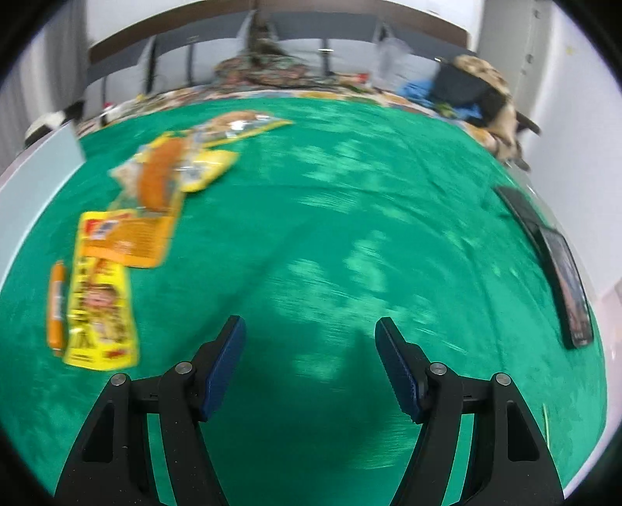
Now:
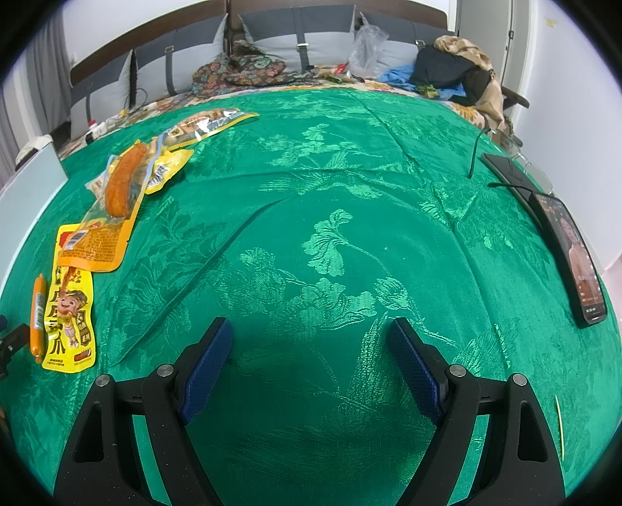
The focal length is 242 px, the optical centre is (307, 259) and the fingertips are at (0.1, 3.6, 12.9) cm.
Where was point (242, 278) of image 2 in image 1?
[292, 287]
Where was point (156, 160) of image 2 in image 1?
[193, 157]
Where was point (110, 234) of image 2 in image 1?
[146, 229]
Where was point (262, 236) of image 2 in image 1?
[307, 249]
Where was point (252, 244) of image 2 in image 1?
[299, 255]
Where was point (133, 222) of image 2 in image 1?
[175, 219]
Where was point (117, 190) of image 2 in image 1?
[153, 183]
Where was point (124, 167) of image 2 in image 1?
[161, 161]
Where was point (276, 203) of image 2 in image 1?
[319, 218]
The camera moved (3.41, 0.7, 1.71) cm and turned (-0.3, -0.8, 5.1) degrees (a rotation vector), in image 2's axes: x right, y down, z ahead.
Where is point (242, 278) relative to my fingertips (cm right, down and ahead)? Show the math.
In image 1: (292, 287)
Lens distortion: small
With the camera's turn undone = (292, 287) rotated by (0.3, 0.8, -5.1) degrees = (298, 287)
Disparity in x = 298 - 242 = 56 px
Pixels from centre = 298 - 307 = -9 px
Depth = (focal length * move right - pixels from centre * move ahead) / disparity = (242 * 3.41 - (-9) * 1.71) / 56 = (825.22 - (-15.39)) / 56 = 840.61 / 56 = 15.0 cm
Right of the camera ≈ -4.2 cm
Down from the camera ≈ 1.2 cm
Offset = (right, down, depth) - fingertips = (-4.2, 1.2, 15.0) - (0.1, 3.6, 12.9) = (-4.3, -2.4, 2.1) cm
Between the fingers? no
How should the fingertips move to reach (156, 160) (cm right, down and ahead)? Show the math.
In image 1: (193, 157)
Lens distortion: too large to triangulate
Depth by eye ≈ 20.5 cm
Right of the camera ≈ -16.2 cm
Down from the camera ≈ -10.5 cm
Offset = (right, down, depth) - fingertips = (-16.2, -10.5, 20.5) - (0.1, 3.6, 12.9) = (-16.3, -14.1, 7.6) cm
Between the fingers? no
